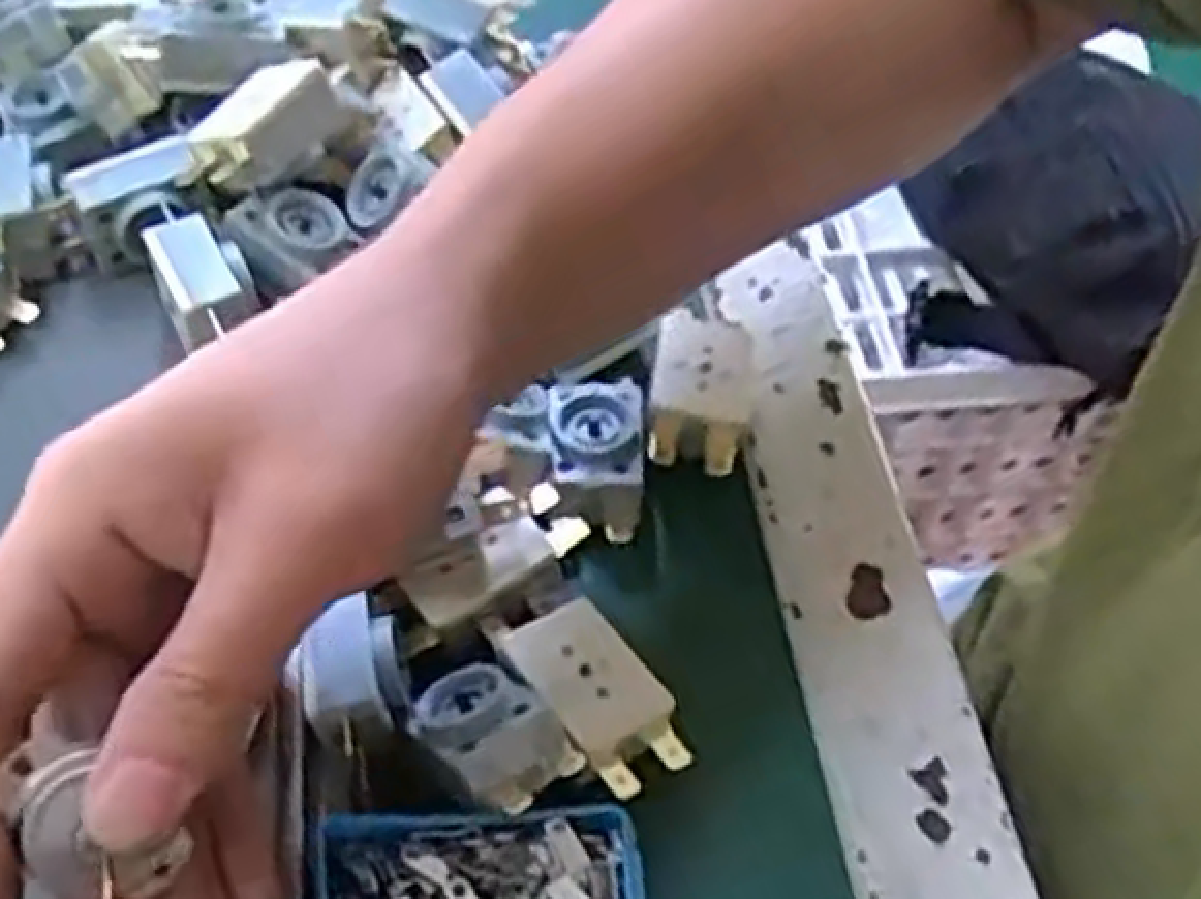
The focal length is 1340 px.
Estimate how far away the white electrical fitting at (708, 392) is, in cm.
37.8
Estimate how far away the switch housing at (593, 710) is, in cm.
32.3
